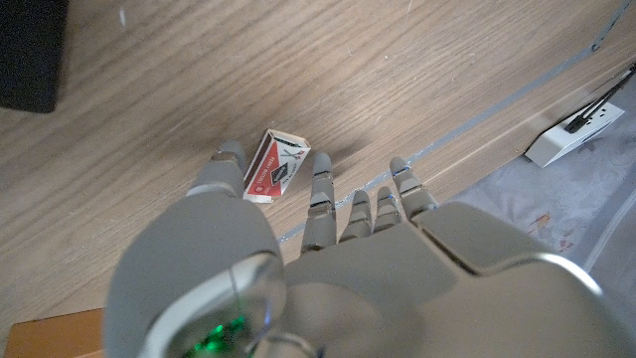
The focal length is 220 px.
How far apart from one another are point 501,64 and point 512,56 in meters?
0.013

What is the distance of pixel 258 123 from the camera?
0.156m

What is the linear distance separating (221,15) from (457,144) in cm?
33.6

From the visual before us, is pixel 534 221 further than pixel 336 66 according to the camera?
Yes

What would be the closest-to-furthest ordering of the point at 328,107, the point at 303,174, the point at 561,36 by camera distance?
the point at 328,107 < the point at 303,174 < the point at 561,36

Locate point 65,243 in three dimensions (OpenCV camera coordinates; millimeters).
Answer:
(-175, 38, 156)

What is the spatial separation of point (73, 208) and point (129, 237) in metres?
0.045

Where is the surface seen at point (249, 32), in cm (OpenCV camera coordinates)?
(-3.3, -7.3, 11.5)

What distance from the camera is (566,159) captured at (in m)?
0.492

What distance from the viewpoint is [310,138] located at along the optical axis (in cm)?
18.7

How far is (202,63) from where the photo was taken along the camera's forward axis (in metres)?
0.116

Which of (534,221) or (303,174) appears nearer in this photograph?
(303,174)

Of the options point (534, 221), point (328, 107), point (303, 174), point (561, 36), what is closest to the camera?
point (328, 107)

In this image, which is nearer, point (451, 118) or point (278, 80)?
point (278, 80)

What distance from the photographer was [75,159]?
0.401ft

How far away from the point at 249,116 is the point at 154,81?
0.175 feet

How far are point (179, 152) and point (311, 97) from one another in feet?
0.315

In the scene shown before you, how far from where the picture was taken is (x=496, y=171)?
521 mm

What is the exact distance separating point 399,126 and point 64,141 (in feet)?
0.824

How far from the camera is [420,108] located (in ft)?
0.735

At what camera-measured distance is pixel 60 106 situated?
10.4 cm

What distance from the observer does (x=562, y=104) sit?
39.7 cm

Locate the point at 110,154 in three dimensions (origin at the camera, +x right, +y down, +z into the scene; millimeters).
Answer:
(-117, -16, 128)
